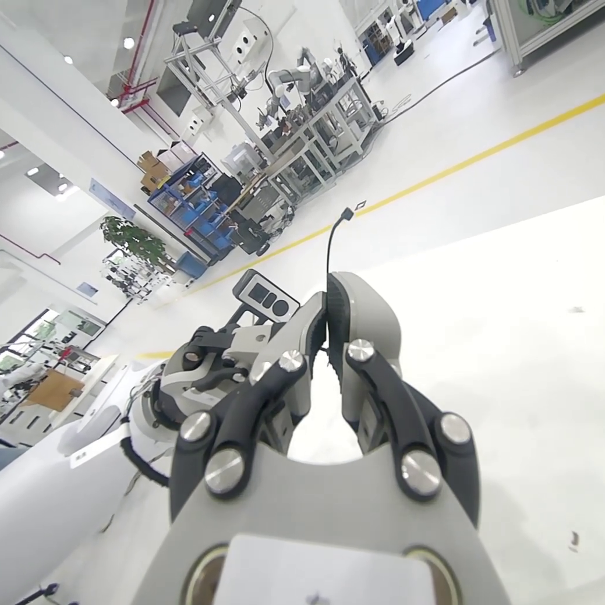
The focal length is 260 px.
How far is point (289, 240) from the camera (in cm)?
346.1
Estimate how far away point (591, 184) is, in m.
1.21
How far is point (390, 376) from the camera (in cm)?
8.0
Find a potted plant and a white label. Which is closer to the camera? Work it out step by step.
Potted plant: at (133, 240), depth ~ 485.9 cm
White label: at (267, 575), depth ~ 4.4 cm
Compare the depths: 4.4 < 485.9
Closer to the camera: white label
